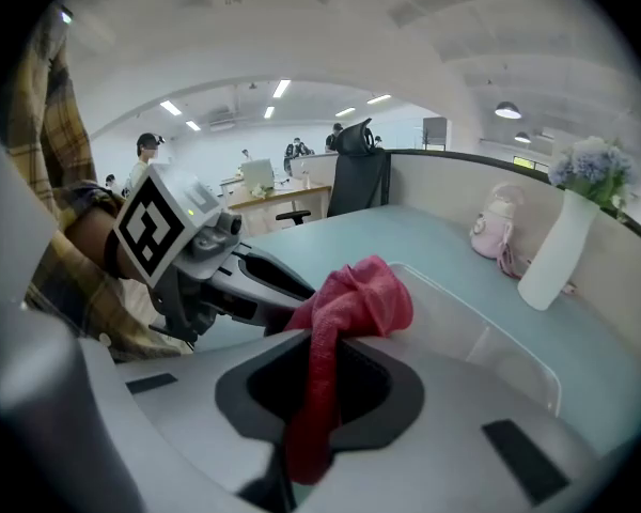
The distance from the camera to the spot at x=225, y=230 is 6 inches.
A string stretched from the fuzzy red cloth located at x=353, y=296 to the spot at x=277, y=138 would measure 226 inches.
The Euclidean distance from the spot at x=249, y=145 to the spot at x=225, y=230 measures 223 inches.
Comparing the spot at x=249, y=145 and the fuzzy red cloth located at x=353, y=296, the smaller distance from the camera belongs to the fuzzy red cloth located at x=353, y=296.
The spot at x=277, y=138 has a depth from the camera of 167 inches.
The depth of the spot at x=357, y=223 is 21 inches.
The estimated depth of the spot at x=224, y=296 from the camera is 5 inches.
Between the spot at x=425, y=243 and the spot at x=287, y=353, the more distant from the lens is the spot at x=425, y=243.
